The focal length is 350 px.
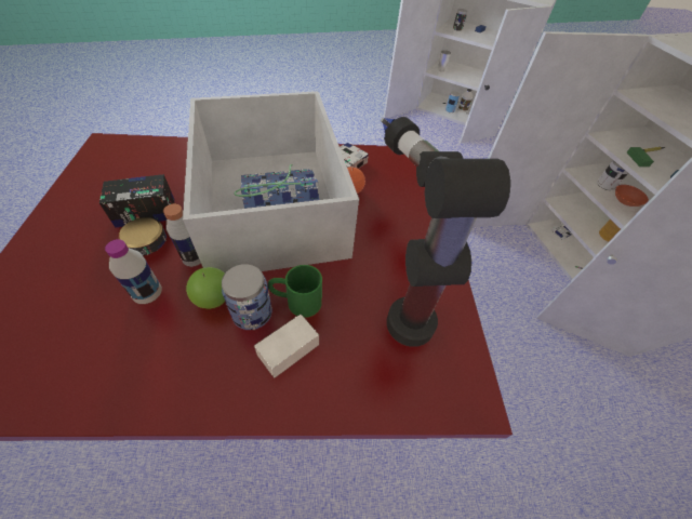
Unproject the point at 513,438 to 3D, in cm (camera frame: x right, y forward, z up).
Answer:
(55.2, 116.7, -59.1)

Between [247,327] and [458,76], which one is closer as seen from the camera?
[247,327]

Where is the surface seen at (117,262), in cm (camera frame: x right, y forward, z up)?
(-38.0, 58.7, -0.4)

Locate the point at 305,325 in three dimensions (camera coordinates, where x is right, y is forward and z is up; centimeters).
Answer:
(-7.1, 61.7, -11.6)

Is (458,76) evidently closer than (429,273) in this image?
No

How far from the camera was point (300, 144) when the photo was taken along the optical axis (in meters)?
0.97

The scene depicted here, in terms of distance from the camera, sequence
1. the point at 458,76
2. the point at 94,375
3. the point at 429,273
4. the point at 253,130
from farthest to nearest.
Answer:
the point at 458,76 > the point at 253,130 > the point at 94,375 > the point at 429,273

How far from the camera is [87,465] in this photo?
1049 millimetres

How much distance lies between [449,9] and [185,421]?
2.54 meters

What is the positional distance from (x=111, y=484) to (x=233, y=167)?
97.8cm

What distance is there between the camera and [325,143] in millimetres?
821

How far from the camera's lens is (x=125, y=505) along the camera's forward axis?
99.6 cm

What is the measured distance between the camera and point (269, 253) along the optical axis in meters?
0.70

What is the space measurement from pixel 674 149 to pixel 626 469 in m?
1.17

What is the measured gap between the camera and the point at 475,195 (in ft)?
1.28

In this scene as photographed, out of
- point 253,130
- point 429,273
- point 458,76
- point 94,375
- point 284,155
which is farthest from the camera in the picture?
point 458,76

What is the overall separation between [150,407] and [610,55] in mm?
1603

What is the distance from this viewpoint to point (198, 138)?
0.78 m

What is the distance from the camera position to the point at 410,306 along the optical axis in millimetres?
591

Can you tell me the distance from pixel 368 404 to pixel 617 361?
1.29m

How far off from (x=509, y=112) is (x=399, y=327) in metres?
1.05

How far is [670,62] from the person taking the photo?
1225 millimetres

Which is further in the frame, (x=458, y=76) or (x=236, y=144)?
(x=458, y=76)
